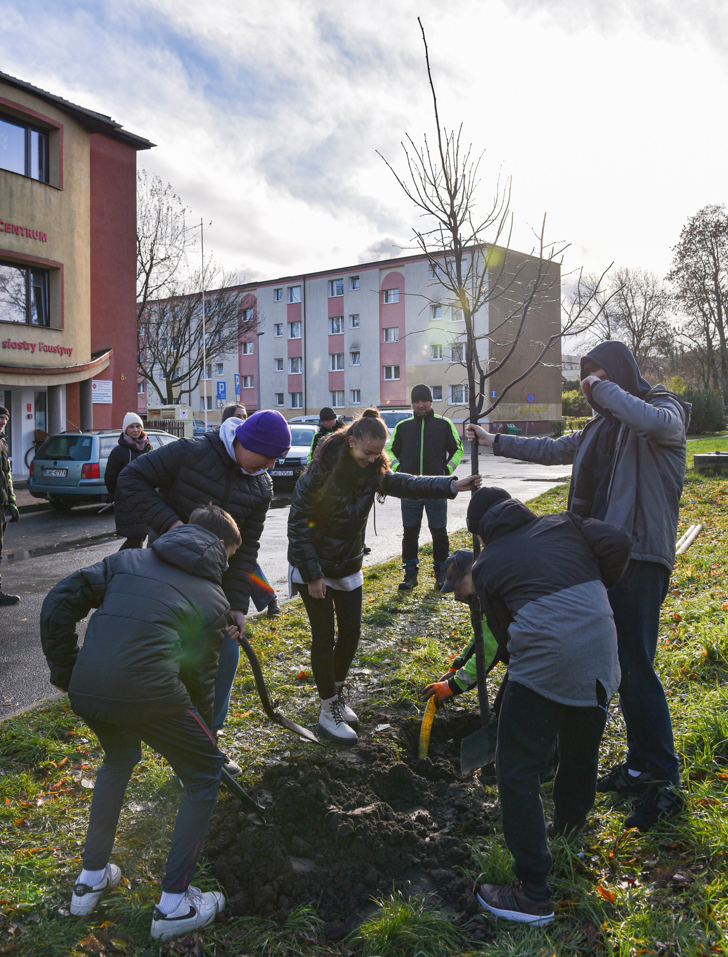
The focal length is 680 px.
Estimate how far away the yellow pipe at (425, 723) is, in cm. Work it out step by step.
Edges: (432, 696), (421, 758)
Real size ~ 35.1 cm
Apparent size = sqrt((432 - 421)**2 + (758 - 696)**2) = 63 px
Distance from the camera = focal length * real size / apparent size = 680 * 35.1 / 63 = 378.9 cm
